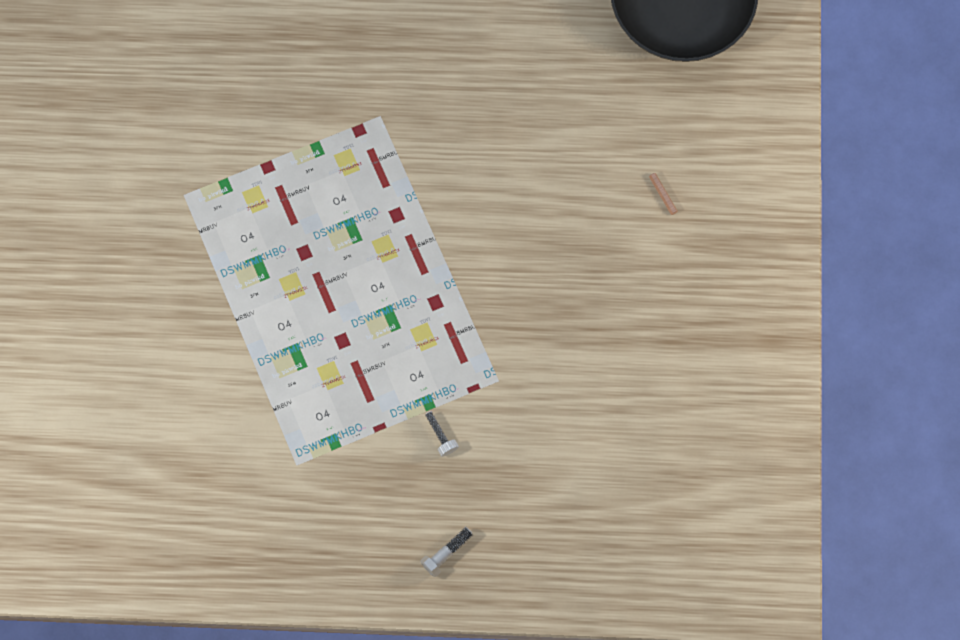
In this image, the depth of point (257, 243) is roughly 2.30 metres.
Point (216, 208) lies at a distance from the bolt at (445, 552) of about 0.41 metres.
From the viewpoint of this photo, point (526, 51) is 2.36 metres away.
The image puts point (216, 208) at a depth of 2.31 metres.
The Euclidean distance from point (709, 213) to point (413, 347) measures 0.32 metres.
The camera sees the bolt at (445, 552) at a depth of 2.20 metres.
